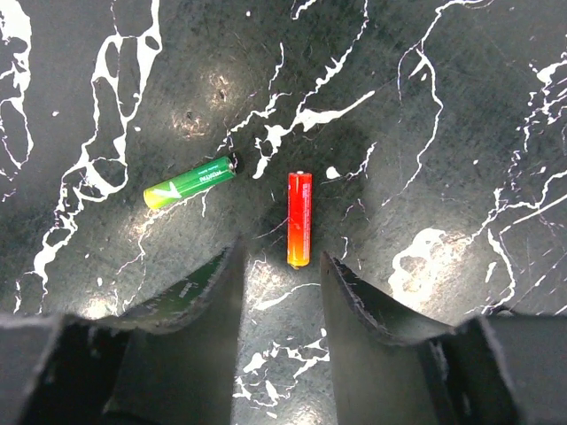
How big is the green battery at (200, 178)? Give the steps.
Real size ≈ 4.5 cm
Opposite edges: (145, 202), (236, 164)
Size in pixels = √((236 - 145)² + (202 - 164)²) = 99 px
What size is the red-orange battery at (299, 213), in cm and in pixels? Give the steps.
Real size ≈ 4.4 cm
Opposite edges: (298, 266), (300, 171)
Size in pixels = √((300 - 298)² + (266 - 171)²) = 95 px
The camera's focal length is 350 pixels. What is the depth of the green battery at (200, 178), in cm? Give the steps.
Distance from the camera = focal length × real size / size in pixels = 350 × 4.5 / 99 = 15.9 cm
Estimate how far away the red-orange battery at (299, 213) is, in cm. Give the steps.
Distance from the camera = focal length × real size / size in pixels = 350 × 4.4 / 95 = 16.2 cm
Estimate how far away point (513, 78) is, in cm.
14.4
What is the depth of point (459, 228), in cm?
16.2
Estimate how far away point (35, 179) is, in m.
0.169
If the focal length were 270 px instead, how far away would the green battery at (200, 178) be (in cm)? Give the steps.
Distance from the camera = focal length × real size / size in pixels = 270 × 4.5 / 99 = 12.3 cm
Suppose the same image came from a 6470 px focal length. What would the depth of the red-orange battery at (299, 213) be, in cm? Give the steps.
Distance from the camera = focal length × real size / size in pixels = 6470 × 4.4 / 95 = 299.7 cm
